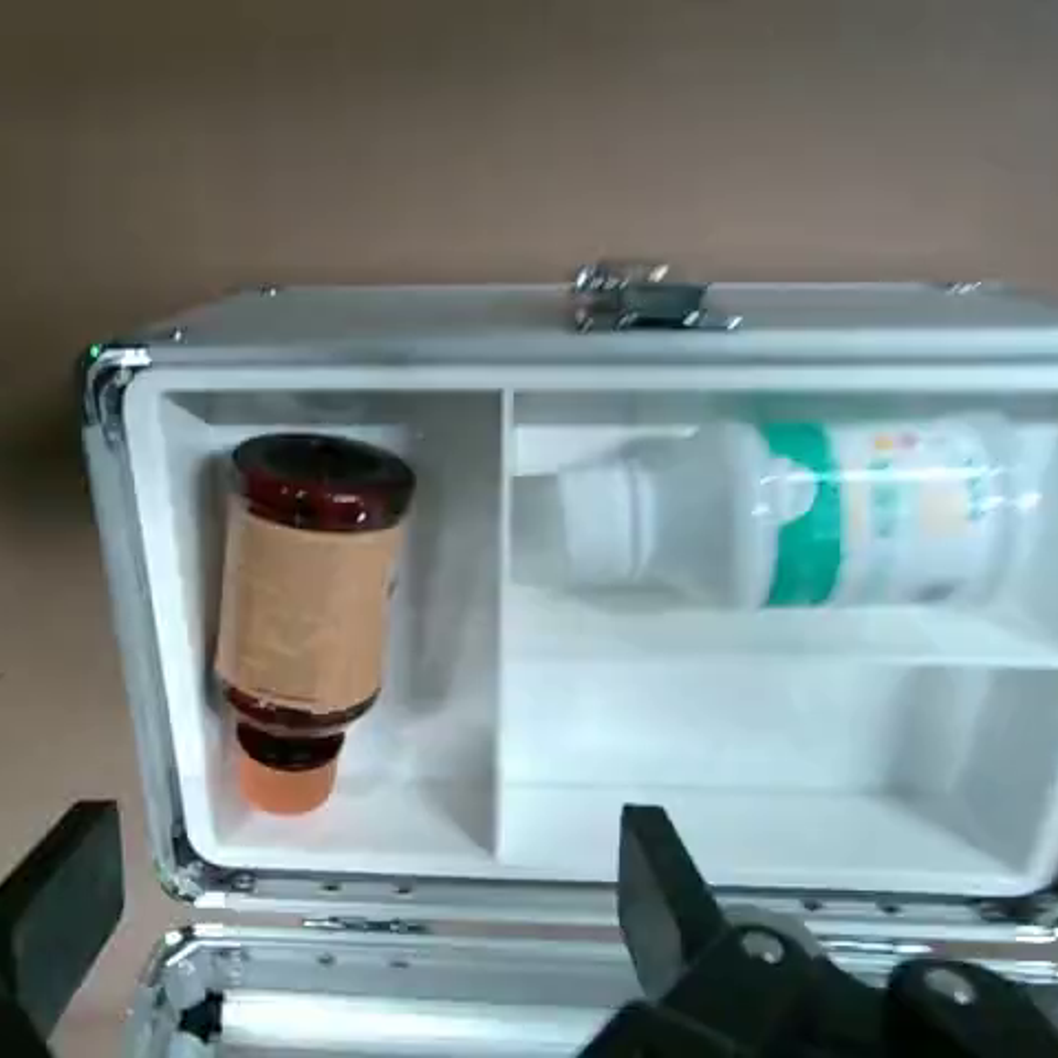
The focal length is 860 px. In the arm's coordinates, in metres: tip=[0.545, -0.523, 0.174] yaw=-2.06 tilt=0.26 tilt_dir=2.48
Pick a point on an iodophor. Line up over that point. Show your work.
Iodophor: at (309, 598)
Where the gripper would land: (411, 597)
Error right in the image ~ -0.021 m
Error up in the image ~ 0.018 m
Image right, in the arm's axes = (cos(yaw), sin(yaw)) = (cos(-2.06), sin(-2.06)) = (-0.470, -0.883)
Image up, in the arm's axes = (-sin(yaw), cos(yaw)) = (0.883, -0.470)
Move = error right * image right + error up * image up = -0.021 * (-0.470, -0.883) + 0.018 * (0.883, -0.470) = (0.026, 0.010) m
New position = tip + move = (0.545, -0.523) + (0.026, 0.010) = (0.571, -0.513) m
Distance to move = sqrt(0.026**2 + 0.010**2) = 0.028 m
Already lined up (within 0.02 m)? 0.028 >= 0.02, so no
